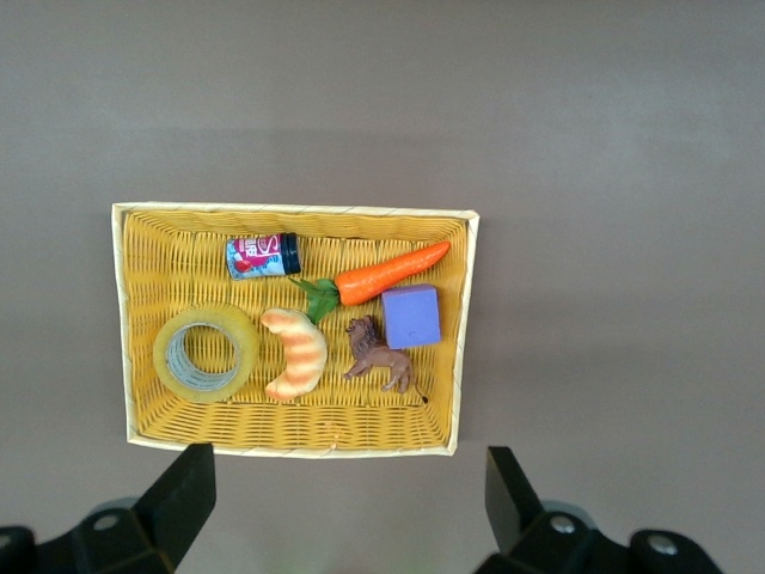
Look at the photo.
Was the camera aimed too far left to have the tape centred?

No

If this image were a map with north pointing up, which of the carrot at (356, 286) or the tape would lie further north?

The carrot

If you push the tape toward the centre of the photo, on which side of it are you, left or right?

Left

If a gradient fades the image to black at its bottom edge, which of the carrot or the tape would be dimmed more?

The tape

